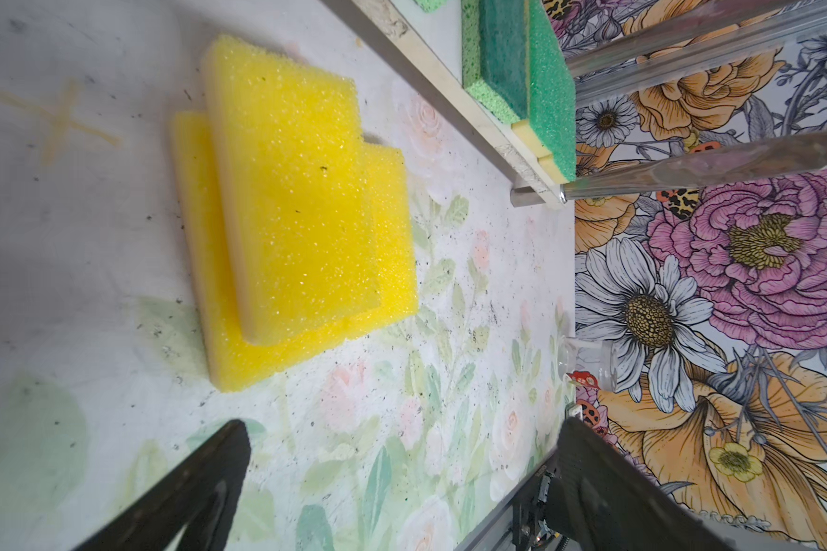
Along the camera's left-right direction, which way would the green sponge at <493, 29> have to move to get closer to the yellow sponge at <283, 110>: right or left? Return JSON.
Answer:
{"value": "left"}
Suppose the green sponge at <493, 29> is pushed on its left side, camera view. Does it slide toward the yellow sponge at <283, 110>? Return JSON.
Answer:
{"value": "no"}
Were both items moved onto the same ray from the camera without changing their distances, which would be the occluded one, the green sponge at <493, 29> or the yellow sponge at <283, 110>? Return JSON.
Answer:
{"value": "the green sponge"}
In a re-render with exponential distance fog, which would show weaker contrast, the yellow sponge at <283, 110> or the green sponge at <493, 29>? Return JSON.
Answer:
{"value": "the green sponge"}
